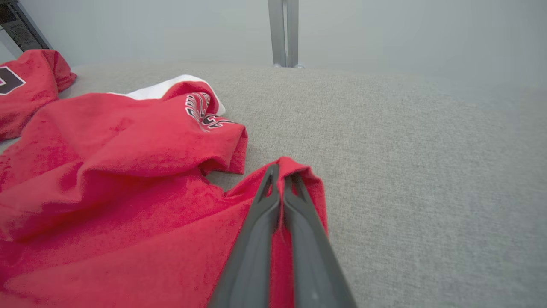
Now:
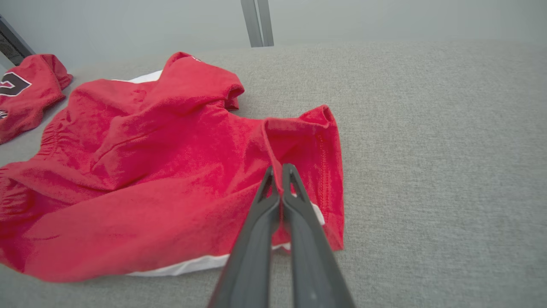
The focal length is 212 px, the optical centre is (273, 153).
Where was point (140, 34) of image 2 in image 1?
[158, 36]
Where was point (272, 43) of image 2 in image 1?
[296, 62]
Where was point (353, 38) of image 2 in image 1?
[385, 68]
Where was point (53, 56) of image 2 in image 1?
[56, 53]
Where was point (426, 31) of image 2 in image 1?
[466, 70]
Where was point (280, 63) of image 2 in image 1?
[317, 95]
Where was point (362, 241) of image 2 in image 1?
out of view
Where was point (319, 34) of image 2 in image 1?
[348, 59]
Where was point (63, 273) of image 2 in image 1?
out of view
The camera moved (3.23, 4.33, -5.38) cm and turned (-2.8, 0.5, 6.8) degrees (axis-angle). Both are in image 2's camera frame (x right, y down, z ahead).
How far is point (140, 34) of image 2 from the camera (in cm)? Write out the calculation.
Same point in image 1: (158, 36)
Lens distortion: small
Corrected for the turn = (158, 36) rotated by (2.8, -0.5, -6.8) degrees = (138, 37)
Shift in y = 37 - 34 = 3 px, too small to triangulate
Depth ≈ 70.5 cm
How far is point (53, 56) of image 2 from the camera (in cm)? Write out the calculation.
Same point in image 1: (56, 53)
Lens distortion: too large to triangulate
Depth ≈ 37.1 cm
